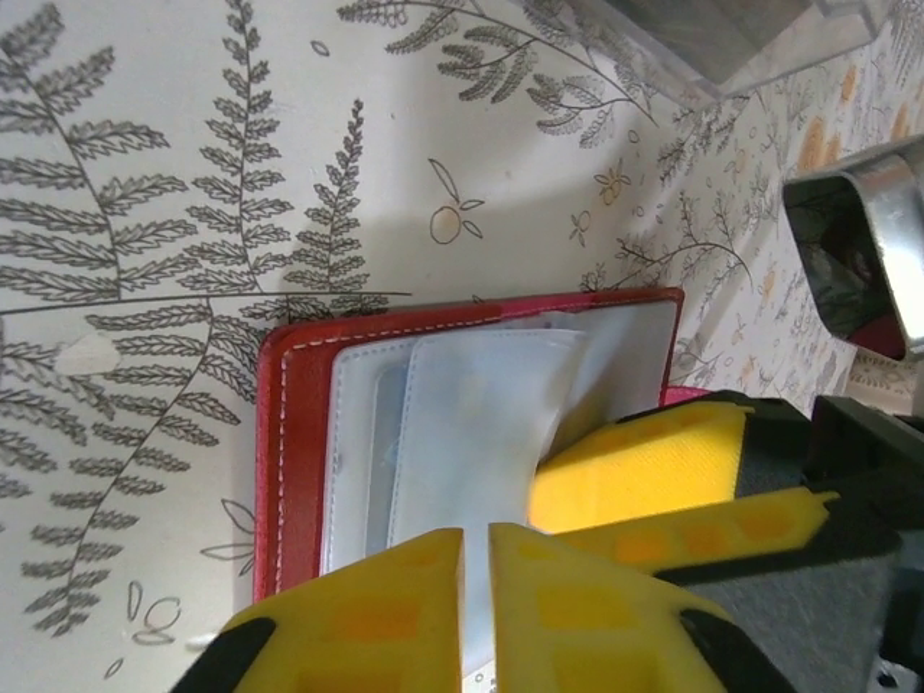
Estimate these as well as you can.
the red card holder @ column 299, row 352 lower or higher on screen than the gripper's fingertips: higher
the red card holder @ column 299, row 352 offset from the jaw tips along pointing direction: 0.6 inches
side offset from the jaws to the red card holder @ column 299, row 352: left: 1.2 inches
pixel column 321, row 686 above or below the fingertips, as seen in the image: below
